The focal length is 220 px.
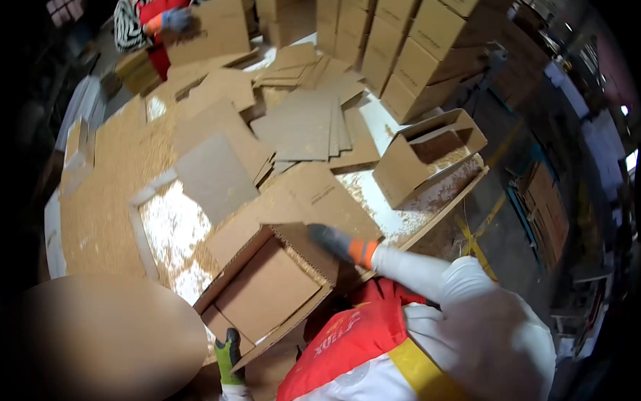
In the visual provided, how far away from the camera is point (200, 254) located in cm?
59.9

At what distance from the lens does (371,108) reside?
2.610ft

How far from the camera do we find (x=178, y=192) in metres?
0.670

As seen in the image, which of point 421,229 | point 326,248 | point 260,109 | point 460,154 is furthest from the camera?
point 260,109

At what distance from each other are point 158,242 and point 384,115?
0.971 metres

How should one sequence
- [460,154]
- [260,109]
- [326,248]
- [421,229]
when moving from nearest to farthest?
[326,248] < [460,154] < [421,229] < [260,109]

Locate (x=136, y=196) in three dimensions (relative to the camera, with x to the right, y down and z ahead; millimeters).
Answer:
(-654, -8, 580)

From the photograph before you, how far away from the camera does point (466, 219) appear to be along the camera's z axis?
164.6 cm

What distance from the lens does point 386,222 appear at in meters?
0.667

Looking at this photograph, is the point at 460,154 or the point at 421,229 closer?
the point at 460,154

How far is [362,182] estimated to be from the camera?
701mm

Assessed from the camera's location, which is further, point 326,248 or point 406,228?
point 406,228

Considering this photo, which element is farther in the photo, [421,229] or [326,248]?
[421,229]

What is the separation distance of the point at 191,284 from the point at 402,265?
61.6 cm

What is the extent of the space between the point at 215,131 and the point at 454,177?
868 mm

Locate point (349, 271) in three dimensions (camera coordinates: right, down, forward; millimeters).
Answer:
(81, 198, 590)

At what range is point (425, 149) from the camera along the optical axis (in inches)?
23.13

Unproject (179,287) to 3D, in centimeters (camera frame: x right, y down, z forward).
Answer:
(-45.9, 29.0, 57.1)

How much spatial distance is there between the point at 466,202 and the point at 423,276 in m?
1.735

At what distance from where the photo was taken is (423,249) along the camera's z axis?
59.26 inches

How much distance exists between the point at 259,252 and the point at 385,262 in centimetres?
24.4

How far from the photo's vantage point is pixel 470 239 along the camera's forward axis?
1.551 meters

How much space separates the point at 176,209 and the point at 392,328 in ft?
2.411
